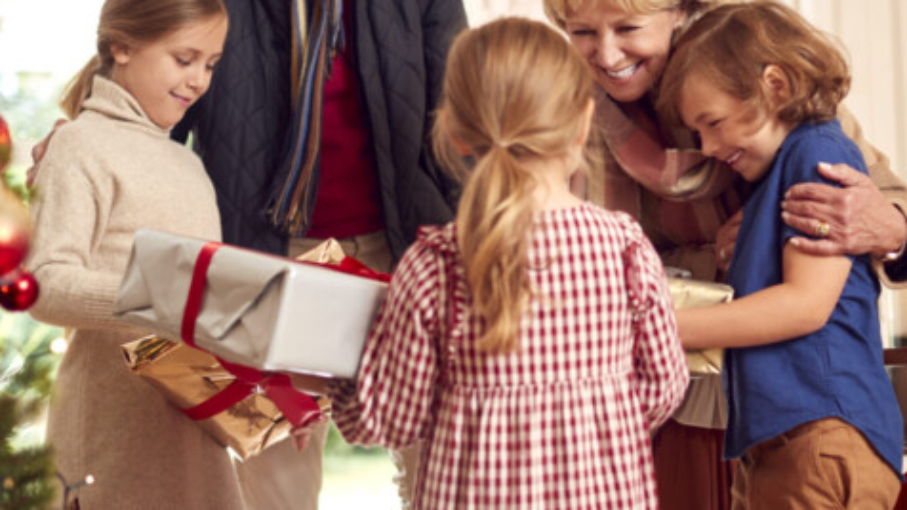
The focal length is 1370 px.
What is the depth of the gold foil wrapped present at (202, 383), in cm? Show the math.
Edge pixels: (148, 336), (281, 443)
Physical size ≈ 19.6 cm
Apparent size = √((281 − 148)² + (443 − 336)²) = 171 px
Distance = focal length × physical size ÷ apparent size = 1370 × 19.6 ÷ 171 = 157.0 cm
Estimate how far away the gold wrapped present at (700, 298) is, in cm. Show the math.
Edge pixels: (696, 280), (696, 376)
Physical size ≈ 10.5 cm
Apparent size = 376 − 280 = 96 px
Distance = focal length × physical size ÷ apparent size = 1370 × 10.5 ÷ 96 = 149.8 cm
